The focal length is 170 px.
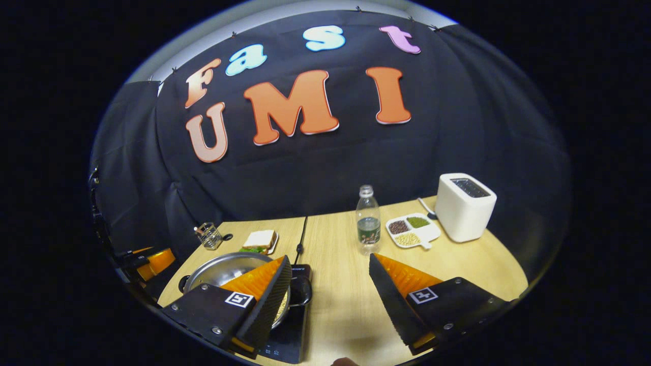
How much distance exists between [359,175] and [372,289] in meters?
0.513

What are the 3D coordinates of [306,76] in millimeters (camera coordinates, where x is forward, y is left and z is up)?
(505, 79, 502)

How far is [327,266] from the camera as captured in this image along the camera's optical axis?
0.407m

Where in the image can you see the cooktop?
(287, 338)

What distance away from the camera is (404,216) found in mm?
531

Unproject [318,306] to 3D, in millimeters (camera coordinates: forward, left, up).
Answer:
(275, 17, -308)

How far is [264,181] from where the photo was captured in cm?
67.4

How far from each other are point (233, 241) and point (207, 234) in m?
0.115

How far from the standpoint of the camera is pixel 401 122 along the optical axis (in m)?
0.583

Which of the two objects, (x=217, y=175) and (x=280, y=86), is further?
(x=217, y=175)

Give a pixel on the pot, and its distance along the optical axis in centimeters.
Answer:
[218, 269], 29.7 centimeters

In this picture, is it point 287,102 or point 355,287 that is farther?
point 287,102

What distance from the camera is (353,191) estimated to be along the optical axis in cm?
72.1

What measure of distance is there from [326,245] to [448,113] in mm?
844

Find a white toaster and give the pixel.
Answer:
(465, 206)

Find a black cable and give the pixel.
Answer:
[302, 236]

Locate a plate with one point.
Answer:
(274,241)

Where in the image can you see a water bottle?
(368, 221)

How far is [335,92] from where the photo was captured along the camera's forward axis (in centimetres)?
54.8

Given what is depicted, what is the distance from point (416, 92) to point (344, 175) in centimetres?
55.3

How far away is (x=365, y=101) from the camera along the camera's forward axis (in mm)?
559

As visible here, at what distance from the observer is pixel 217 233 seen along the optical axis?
52.5 cm

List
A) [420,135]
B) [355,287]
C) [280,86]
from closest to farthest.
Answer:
1. [355,287]
2. [280,86]
3. [420,135]
